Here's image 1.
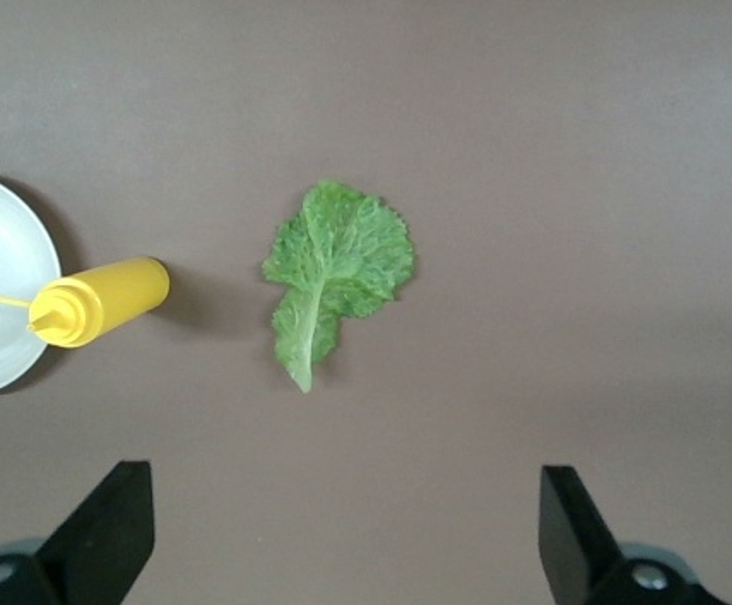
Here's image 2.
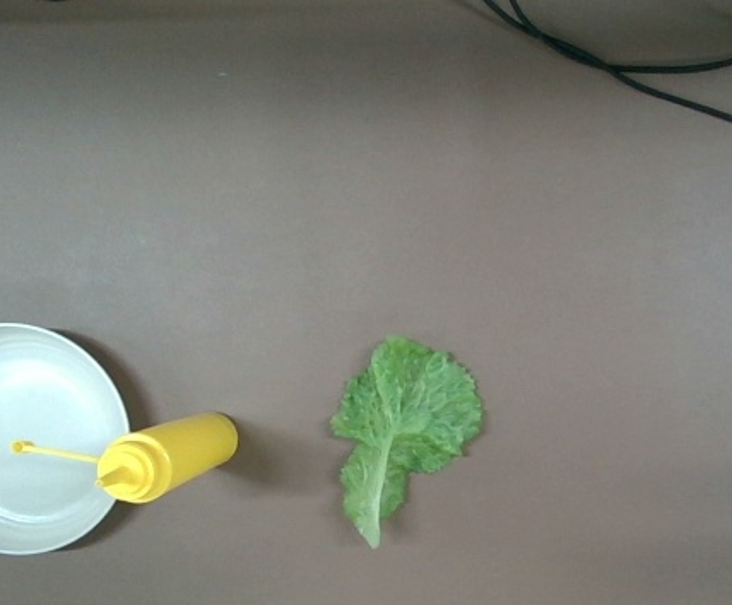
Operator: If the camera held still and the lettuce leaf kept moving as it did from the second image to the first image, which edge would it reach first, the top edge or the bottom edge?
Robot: The top edge.
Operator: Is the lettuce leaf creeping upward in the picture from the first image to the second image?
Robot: No.
